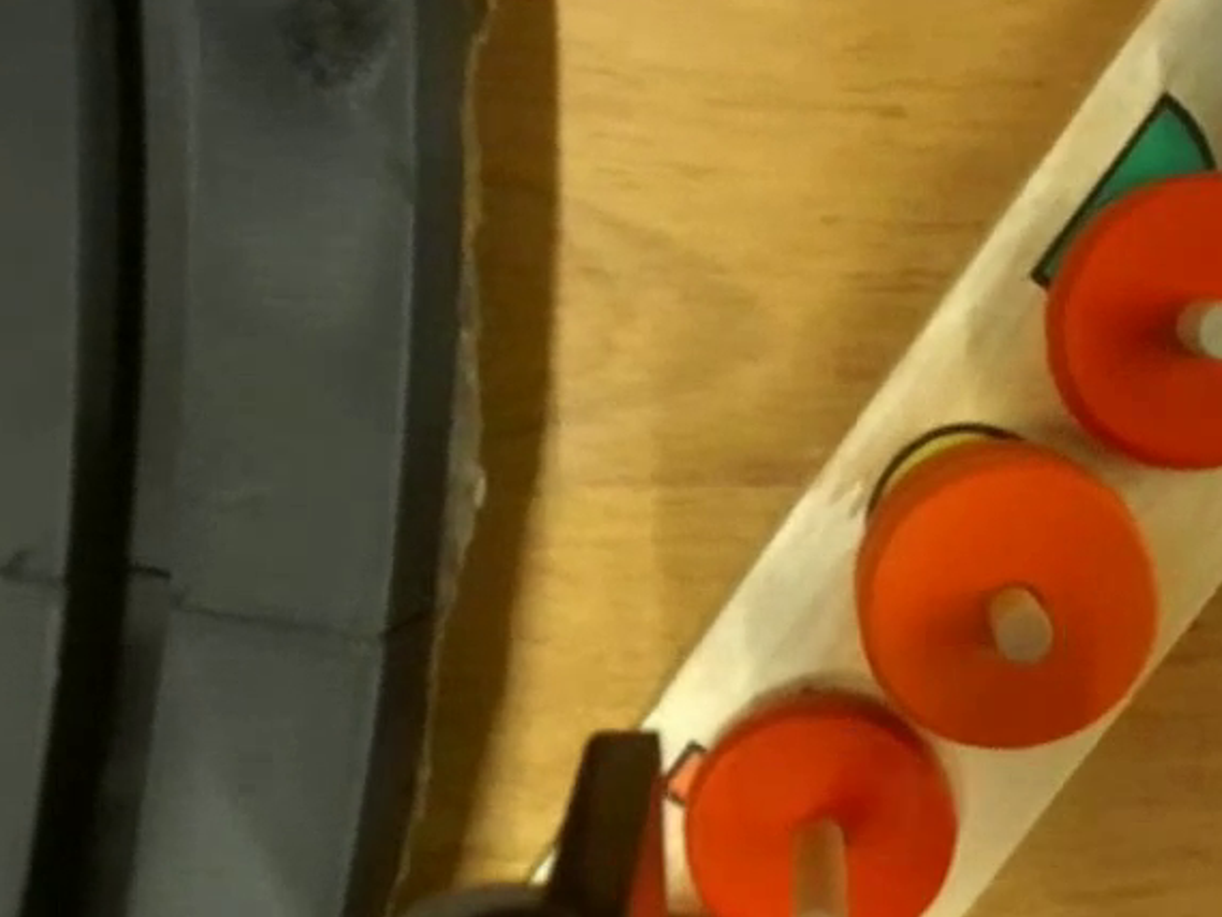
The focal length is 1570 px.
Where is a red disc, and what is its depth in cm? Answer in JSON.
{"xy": [1203, 243], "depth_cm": 19.4}
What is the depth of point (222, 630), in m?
0.181
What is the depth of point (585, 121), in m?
0.212
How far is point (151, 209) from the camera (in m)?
0.183
